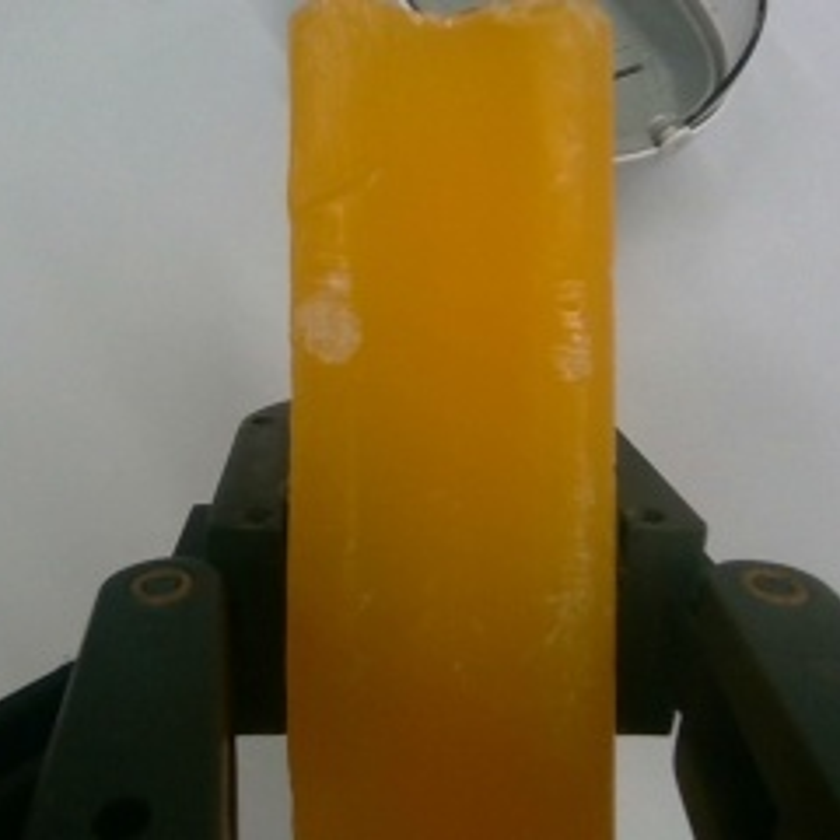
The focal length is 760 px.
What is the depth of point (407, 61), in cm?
7.1
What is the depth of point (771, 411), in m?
0.226
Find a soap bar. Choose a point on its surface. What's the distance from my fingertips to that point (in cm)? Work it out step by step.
Where the fingertips would meet: pixel (415, 463), depth: about 11.2 cm
Soap bar: pixel (453, 113), depth: about 7.1 cm
Ahead = object depth - fingertip depth = 7.1 - 11.2 = -4.1 cm
Right of the fingertips: about 0.0 cm
Down from the fingertips: about -3.5 cm
Straight-line distance = sqrt(ahead^2 + right^2 + down^2) = sqrt((-4.1)^2 + 0.0^2 + (-3.5)^2) = 5.4 cm
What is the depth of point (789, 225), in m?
0.238
